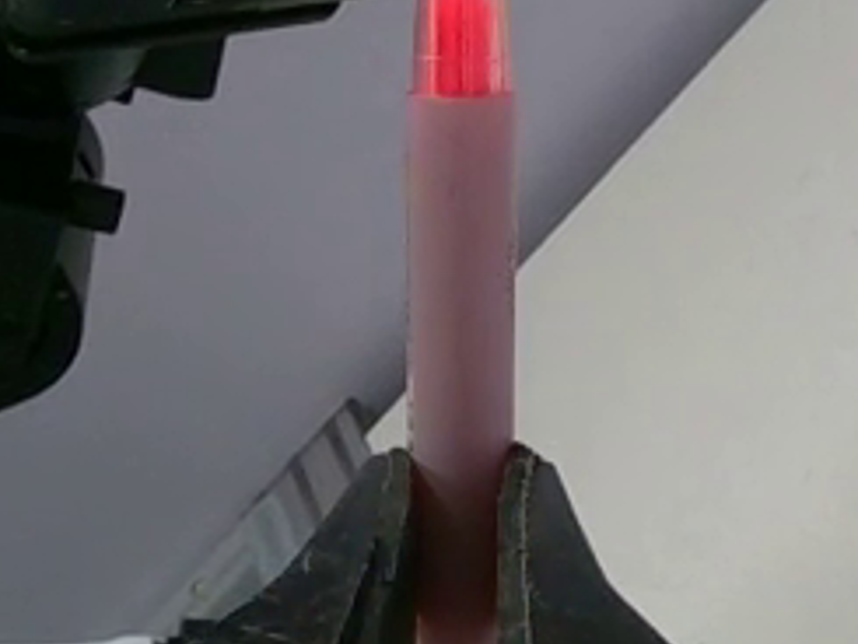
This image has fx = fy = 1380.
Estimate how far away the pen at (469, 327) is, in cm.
14.3
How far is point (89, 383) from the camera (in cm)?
71.7
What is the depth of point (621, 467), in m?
0.601
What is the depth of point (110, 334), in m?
0.708
